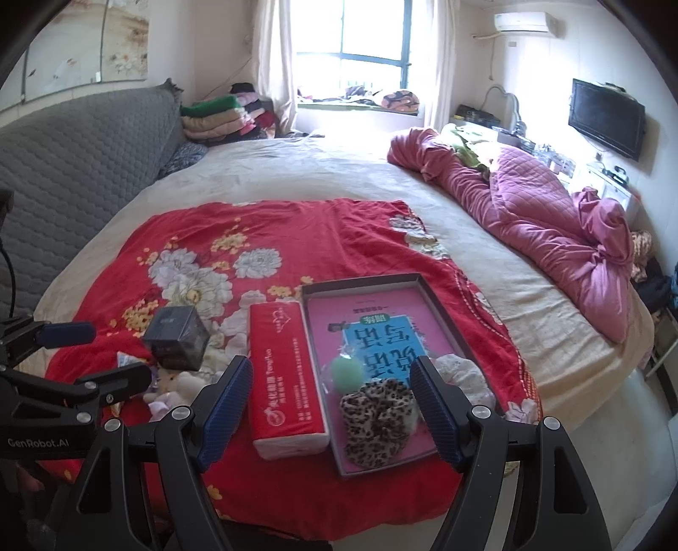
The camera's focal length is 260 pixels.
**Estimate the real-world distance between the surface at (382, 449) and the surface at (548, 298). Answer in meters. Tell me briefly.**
Estimated: 0.545 metres.

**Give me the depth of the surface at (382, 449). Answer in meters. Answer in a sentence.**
It's about 0.248 metres away.

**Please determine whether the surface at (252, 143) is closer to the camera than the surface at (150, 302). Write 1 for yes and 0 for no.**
0

